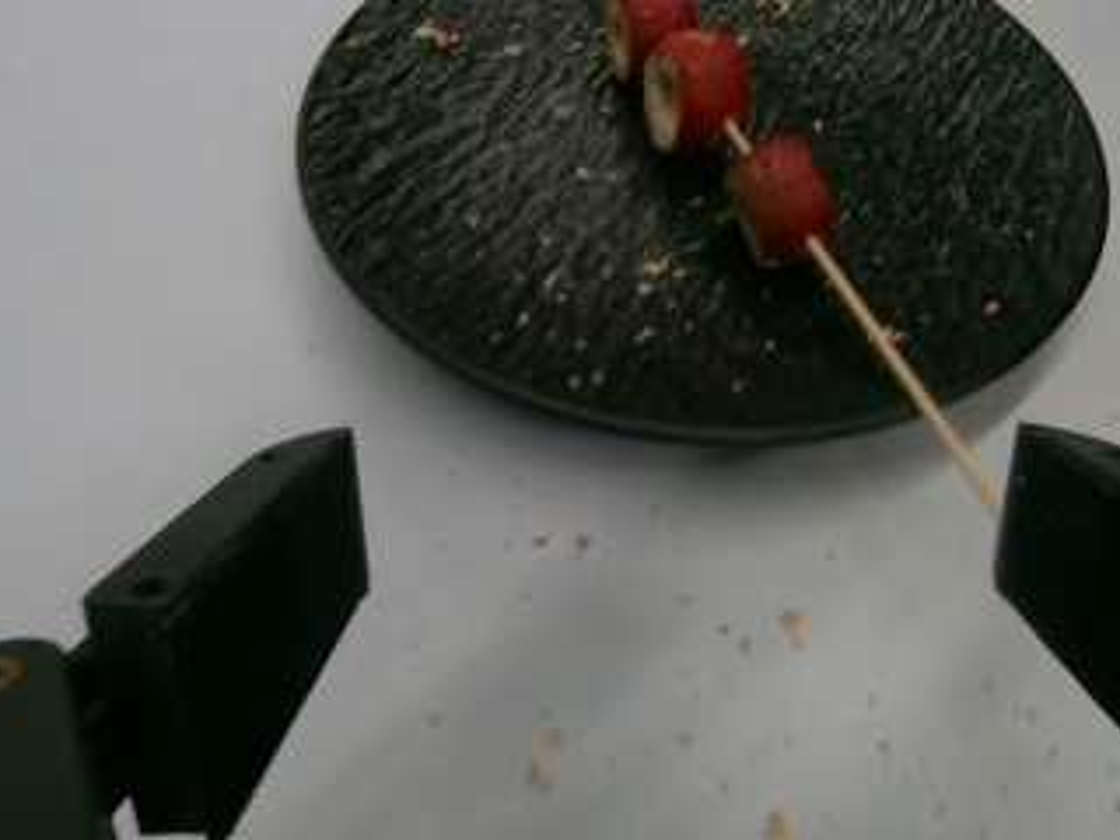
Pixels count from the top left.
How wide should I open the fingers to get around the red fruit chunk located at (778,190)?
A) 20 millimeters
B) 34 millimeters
A

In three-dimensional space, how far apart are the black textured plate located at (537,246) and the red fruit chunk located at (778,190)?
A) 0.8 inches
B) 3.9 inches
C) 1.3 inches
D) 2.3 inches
D

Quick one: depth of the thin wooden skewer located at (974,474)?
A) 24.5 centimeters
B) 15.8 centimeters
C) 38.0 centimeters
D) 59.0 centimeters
B

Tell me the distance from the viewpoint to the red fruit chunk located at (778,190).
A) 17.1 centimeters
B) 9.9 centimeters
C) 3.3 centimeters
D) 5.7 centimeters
A

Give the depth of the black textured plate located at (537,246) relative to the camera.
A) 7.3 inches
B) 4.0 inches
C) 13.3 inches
A

